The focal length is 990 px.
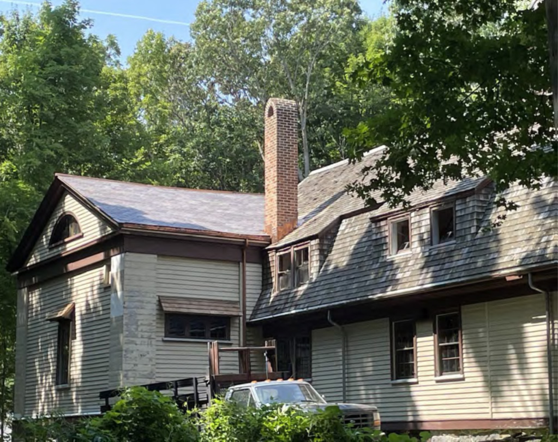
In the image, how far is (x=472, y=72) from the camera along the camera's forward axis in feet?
50.4

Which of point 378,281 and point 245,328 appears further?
point 245,328

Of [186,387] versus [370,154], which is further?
[370,154]

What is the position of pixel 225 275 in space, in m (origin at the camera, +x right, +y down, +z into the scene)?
(-1.61, 1.62, 29.41)

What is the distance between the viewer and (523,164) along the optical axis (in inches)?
624

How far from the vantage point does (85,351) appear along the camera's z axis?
96.9 ft

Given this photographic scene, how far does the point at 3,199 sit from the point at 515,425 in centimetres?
2119

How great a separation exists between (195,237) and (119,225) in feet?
7.60

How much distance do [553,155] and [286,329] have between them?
14.2 meters

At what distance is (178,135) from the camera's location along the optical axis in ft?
188

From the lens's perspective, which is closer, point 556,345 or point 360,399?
point 556,345

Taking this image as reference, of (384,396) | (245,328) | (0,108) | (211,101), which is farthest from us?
(211,101)

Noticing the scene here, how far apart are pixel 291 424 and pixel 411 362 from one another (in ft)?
47.0

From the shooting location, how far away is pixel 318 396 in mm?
19531

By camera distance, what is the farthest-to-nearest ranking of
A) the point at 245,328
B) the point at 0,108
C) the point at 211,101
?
1. the point at 211,101
2. the point at 0,108
3. the point at 245,328

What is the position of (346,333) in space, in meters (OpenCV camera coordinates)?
(1.78, 2.98, 26.16)

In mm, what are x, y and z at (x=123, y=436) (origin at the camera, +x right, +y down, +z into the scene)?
(-1471, 2037, 9344)

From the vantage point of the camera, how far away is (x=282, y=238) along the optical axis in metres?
30.1

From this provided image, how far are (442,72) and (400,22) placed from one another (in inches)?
46.8

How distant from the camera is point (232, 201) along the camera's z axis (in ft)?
112

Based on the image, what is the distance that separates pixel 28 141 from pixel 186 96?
22.1 meters

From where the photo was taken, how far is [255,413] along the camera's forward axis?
35.6 feet

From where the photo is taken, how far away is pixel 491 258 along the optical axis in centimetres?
2144
